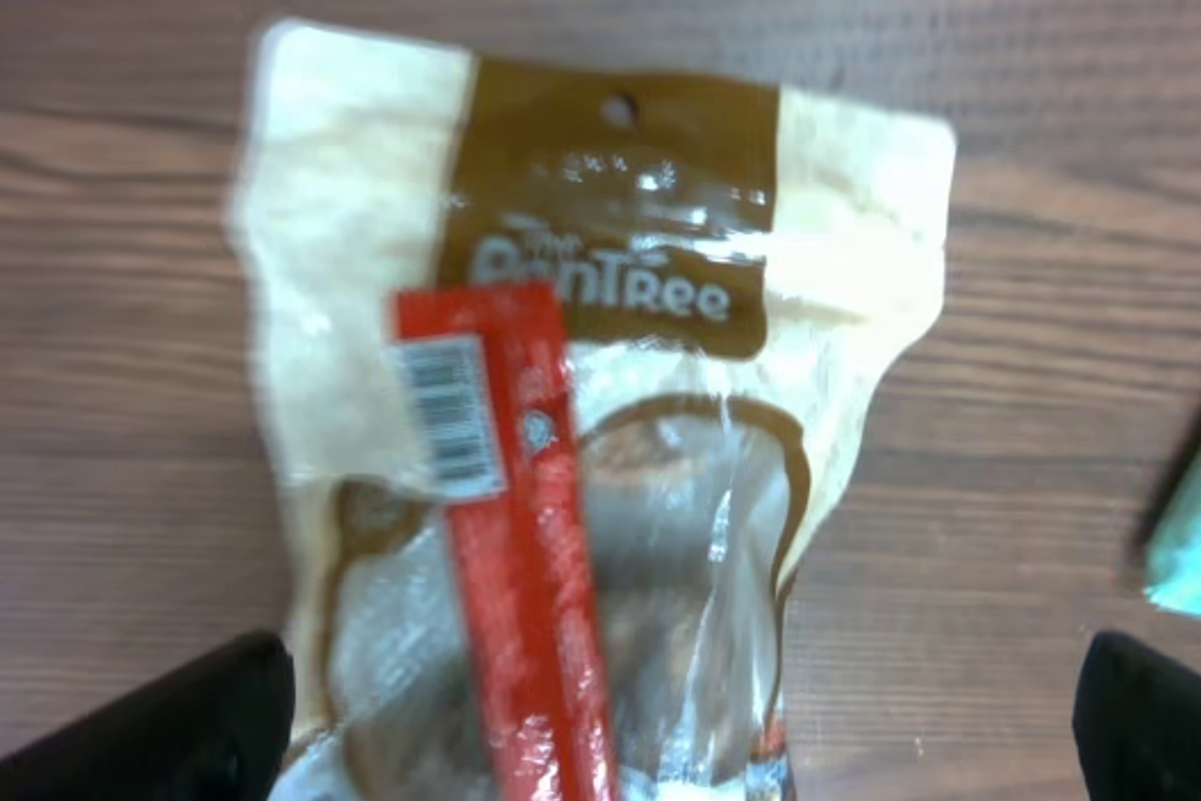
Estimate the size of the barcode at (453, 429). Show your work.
Real span ≈ 3.3 cm
Edges: (437, 337), (466, 498)
Apparent span = √((466 - 437)² + (498 - 337)²) = 164 px
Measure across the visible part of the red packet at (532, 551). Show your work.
Real span ≈ 2.8 cm
Edges: (453, 561), (588, 545)
Apparent span = √((588 - 453)² + (561 - 545)²) = 136 px
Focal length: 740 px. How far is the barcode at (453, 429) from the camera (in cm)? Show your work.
Distance from the camera = focal length × real span / apparent span = 740 × 3.3 / 164 = 14.9 cm
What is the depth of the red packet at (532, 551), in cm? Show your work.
Distance from the camera = focal length × real span / apparent span = 740 × 2.8 / 136 = 15.2 cm
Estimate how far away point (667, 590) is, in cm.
17.4
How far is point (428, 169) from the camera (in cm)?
16.5
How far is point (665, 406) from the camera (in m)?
0.158
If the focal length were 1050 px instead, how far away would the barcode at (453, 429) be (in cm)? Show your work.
Distance from the camera = focal length × real span / apparent span = 1050 × 3.3 / 164 = 21.1 cm
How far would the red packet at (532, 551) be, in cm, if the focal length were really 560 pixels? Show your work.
Distance from the camera = focal length × real span / apparent span = 560 × 2.8 / 136 = 11.5 cm
